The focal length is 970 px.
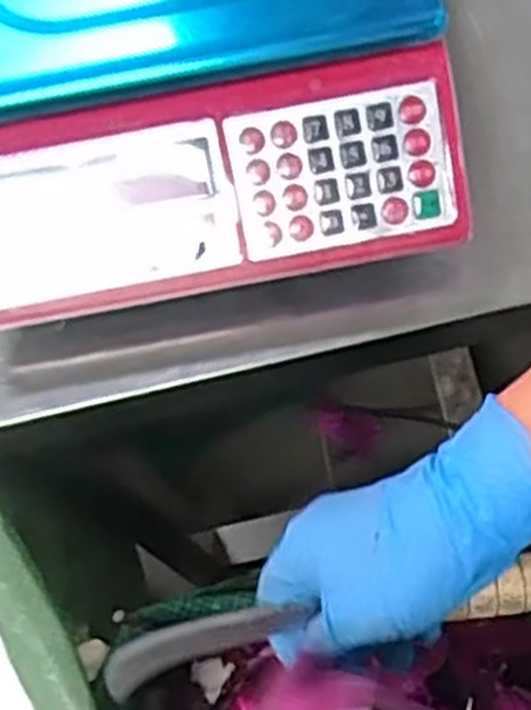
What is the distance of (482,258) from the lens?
1.938 feet

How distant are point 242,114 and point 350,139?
2.42 inches

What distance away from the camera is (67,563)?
68.9cm

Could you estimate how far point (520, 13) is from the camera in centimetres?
65.2

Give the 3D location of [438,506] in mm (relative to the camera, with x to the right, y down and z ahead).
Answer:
(68, 59, 371)

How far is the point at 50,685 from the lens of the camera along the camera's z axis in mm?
566

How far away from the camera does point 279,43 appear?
538 mm

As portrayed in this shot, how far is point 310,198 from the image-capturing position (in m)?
0.56

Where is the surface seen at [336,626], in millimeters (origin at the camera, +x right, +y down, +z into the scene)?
(29, 110, 380)

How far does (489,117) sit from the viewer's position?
615 mm

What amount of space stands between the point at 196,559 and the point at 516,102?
647mm

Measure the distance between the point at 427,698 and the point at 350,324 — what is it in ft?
1.00

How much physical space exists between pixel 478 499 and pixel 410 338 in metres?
0.23

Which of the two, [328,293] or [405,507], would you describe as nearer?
[405,507]

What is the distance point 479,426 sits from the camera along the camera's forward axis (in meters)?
0.38

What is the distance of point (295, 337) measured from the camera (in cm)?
58.9

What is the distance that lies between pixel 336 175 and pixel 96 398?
0.19m

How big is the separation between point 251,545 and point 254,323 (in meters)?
0.61

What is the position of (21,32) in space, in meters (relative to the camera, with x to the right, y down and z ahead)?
(-0.130, -0.171, 0.559)
